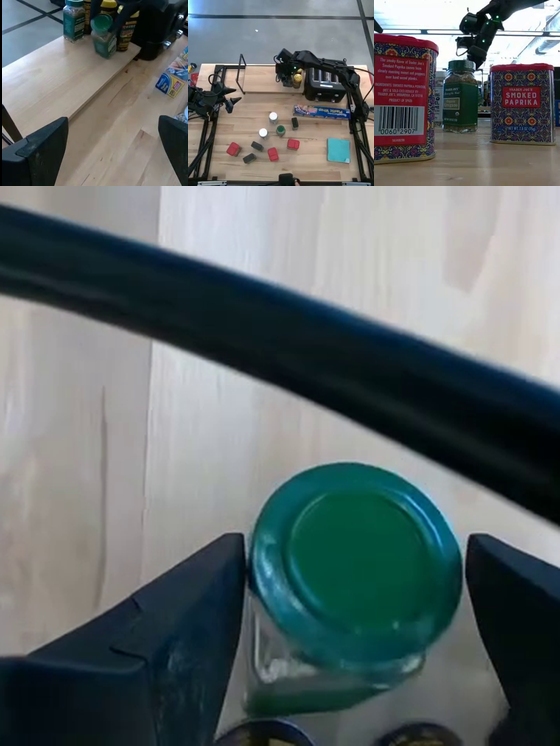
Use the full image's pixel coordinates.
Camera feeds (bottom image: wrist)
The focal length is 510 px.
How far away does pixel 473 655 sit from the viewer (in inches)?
8.22

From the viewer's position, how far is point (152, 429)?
204 mm

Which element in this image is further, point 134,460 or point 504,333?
point 134,460

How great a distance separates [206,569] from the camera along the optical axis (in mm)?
86

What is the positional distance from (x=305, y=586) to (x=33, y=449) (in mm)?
189

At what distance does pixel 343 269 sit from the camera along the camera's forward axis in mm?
218

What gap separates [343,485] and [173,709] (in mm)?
56

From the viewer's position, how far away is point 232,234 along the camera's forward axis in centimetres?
21.4

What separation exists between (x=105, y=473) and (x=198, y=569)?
0.17 meters

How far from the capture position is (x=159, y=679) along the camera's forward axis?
6.1 cm

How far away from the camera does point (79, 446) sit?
244mm

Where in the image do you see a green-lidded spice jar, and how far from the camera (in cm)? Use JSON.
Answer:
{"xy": [355, 561], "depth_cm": 10.1}

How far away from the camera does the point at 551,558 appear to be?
8.53 inches

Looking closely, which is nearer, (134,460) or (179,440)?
(179,440)

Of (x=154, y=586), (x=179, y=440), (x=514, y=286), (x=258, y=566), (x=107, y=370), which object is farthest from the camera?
(x=107, y=370)

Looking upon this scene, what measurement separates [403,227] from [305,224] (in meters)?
0.04

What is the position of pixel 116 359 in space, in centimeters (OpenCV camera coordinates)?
(-7.9, -5.2, 24.9)

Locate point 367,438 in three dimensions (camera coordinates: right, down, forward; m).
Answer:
(0.038, -0.012, 0.212)
